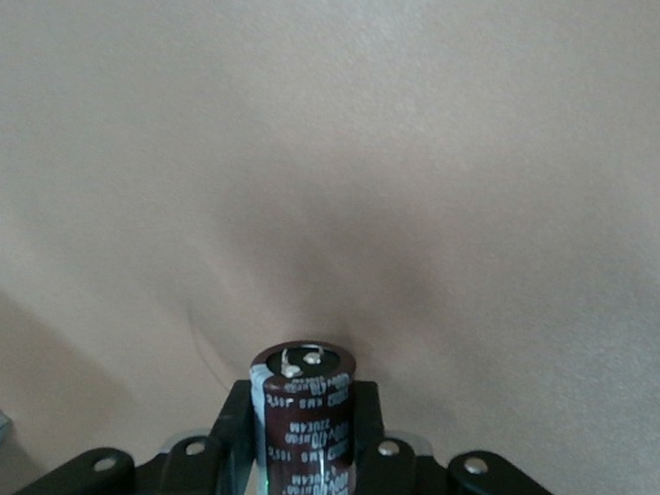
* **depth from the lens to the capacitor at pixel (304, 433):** 5.3 in
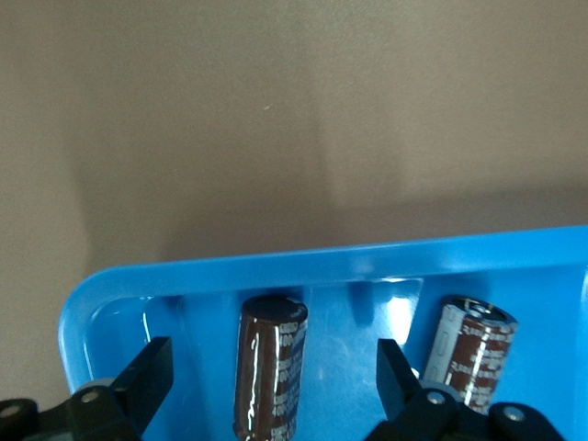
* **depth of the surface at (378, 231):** 6.4 in
